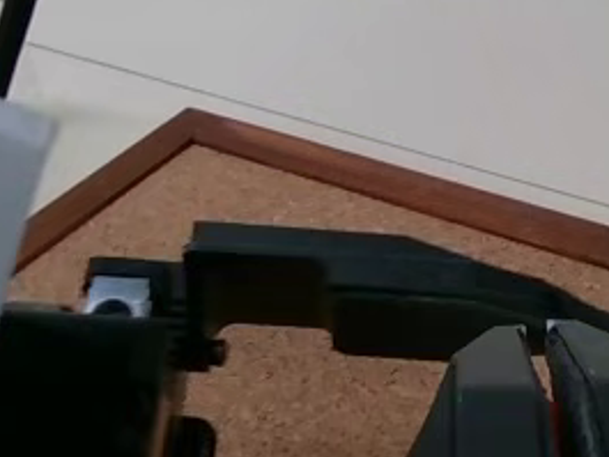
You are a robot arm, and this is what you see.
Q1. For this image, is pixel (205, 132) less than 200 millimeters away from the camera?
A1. No

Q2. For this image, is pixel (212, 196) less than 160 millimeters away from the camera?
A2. No

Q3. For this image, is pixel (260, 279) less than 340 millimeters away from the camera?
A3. Yes

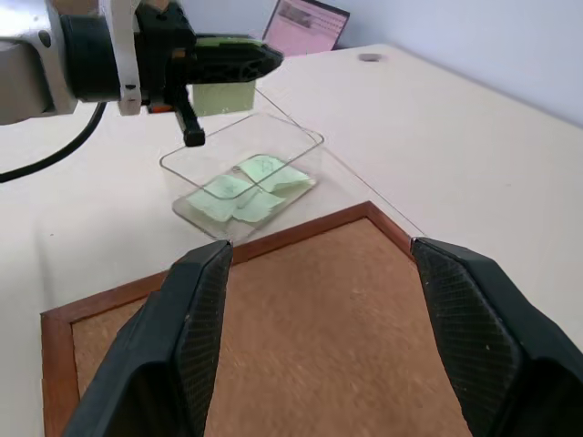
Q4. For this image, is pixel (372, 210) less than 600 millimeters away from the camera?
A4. Yes

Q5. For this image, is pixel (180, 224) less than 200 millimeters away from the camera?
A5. No

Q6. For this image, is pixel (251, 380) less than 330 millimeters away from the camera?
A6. Yes

